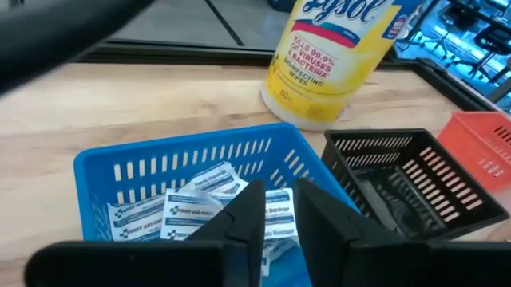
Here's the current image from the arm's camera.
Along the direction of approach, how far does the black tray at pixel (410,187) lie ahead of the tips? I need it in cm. 17.6
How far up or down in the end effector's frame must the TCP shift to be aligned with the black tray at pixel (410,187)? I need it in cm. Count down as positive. 9.7
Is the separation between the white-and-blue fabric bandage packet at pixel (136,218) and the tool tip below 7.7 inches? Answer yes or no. yes
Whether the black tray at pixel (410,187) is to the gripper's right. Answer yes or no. yes
